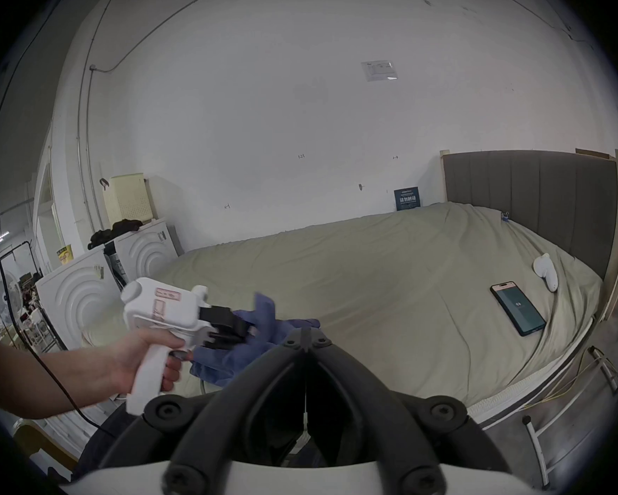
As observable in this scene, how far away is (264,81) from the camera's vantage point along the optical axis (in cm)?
106.6

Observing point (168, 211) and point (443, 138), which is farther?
point (168, 211)

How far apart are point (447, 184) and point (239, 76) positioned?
64.41 inches

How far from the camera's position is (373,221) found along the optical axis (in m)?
1.04

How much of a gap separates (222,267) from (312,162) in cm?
86.9

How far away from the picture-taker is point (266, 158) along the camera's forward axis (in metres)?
1.27

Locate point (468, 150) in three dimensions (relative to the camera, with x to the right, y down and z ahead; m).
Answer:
(1.163, -0.702, 1.034)

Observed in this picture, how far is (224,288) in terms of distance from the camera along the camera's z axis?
0.68m

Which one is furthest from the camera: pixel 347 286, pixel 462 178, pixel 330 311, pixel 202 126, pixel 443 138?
pixel 202 126

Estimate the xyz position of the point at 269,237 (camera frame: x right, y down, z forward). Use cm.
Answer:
(-25.8, -6.6, 127.0)

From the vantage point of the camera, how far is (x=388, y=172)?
3.942 feet

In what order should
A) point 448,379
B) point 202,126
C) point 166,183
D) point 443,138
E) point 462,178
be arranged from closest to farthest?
point 448,379 → point 462,178 → point 443,138 → point 202,126 → point 166,183

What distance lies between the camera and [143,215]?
135.9 cm

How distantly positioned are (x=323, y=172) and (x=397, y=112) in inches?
26.25

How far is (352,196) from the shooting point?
1.29 metres

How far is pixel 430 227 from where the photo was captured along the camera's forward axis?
74.3 centimetres

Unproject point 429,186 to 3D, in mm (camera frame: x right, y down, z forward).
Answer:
(841, -423, 1184)

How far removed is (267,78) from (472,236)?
1.53 metres

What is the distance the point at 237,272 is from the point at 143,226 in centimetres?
106.3

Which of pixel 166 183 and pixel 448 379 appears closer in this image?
pixel 448 379

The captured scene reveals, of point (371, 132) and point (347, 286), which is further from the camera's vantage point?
point (371, 132)

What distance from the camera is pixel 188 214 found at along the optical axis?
1505mm

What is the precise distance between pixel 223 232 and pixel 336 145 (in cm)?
107.7
